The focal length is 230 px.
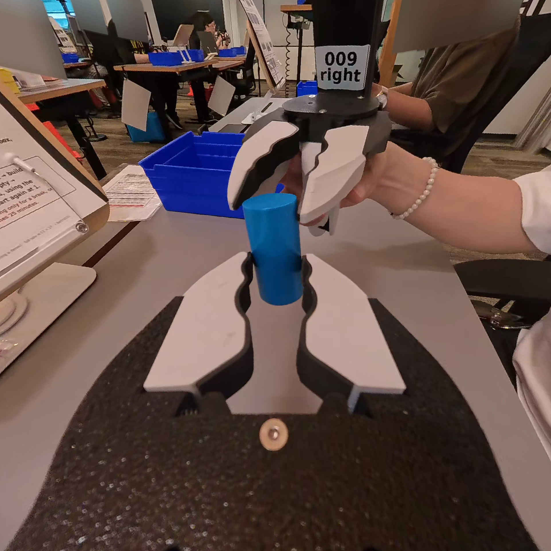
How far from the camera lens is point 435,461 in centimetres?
4.5

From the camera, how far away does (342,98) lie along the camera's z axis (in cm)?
18.7

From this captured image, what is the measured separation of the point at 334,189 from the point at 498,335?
426 mm

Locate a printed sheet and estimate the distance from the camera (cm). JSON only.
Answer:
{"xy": [130, 193], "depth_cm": 55.7}

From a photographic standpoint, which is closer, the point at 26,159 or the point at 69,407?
the point at 69,407

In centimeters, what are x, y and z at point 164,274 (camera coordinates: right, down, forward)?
(-17.6, -0.2, 37.0)

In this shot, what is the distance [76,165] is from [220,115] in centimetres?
453.7

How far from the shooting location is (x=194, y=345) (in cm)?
7.3

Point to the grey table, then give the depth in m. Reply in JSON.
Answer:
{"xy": [373, 268], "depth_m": 0.373}

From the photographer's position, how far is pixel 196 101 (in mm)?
3549

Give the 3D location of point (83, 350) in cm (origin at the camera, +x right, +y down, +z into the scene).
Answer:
(-23.2, 9.1, 28.1)

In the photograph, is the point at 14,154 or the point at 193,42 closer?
the point at 14,154

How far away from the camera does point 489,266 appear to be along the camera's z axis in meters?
0.416

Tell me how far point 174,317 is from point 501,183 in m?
0.412

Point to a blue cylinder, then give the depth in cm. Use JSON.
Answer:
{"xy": [275, 238], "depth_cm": 11.8}

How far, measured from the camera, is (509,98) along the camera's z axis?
76.2cm

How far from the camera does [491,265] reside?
0.418 m

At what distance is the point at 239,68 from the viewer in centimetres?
388.8

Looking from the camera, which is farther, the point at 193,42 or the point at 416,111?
the point at 193,42

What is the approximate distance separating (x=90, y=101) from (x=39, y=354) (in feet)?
7.048
